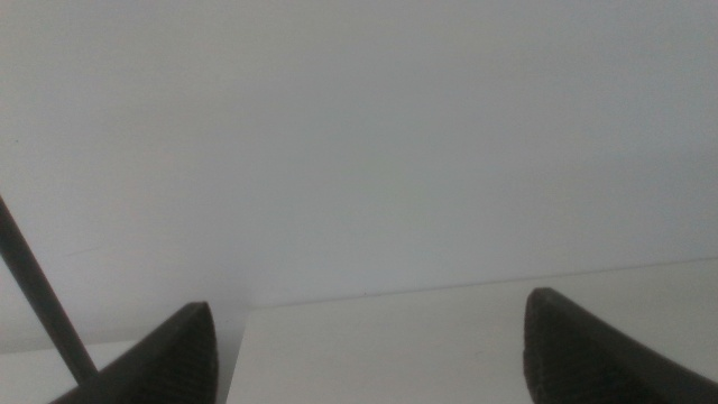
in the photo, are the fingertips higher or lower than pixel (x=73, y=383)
higher
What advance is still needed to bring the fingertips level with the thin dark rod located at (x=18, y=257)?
8.7 inches
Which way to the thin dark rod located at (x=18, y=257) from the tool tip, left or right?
left
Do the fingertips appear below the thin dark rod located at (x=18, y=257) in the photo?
yes
